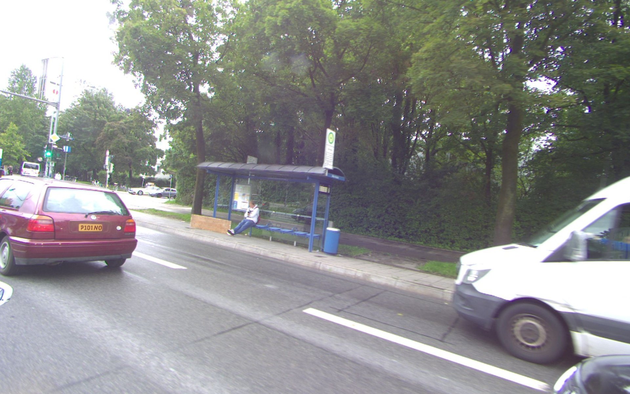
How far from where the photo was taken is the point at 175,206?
2359 centimetres

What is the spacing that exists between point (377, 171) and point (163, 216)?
12.0 metres

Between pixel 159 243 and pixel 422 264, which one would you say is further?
pixel 422 264

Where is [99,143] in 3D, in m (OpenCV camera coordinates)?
(-34.38, -9.53, 51.36)

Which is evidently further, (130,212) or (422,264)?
(422,264)

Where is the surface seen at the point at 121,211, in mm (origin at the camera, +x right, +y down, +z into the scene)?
(-3157, 88, 5257)

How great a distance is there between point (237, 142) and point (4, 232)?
730 inches

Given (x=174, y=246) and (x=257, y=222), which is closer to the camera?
(x=174, y=246)

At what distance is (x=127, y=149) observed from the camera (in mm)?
58508

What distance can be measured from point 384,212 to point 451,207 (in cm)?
325

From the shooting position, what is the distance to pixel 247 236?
1250 cm

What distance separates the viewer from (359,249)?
40.6ft

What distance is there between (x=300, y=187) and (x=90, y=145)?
49149 mm

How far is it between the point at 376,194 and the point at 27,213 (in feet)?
47.8

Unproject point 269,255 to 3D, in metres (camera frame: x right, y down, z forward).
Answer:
(-1.34, 1.35, 9.17)

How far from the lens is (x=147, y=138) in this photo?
178ft

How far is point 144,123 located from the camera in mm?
16085

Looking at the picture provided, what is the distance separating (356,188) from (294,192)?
4307 millimetres

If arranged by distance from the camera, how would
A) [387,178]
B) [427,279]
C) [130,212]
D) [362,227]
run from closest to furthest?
[130,212] < [427,279] < [362,227] < [387,178]

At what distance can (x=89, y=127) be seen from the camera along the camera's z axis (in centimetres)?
5229

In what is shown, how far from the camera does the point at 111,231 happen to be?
4957 mm

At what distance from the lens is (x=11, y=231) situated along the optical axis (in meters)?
4.39

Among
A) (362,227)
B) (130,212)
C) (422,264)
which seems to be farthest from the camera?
(362,227)
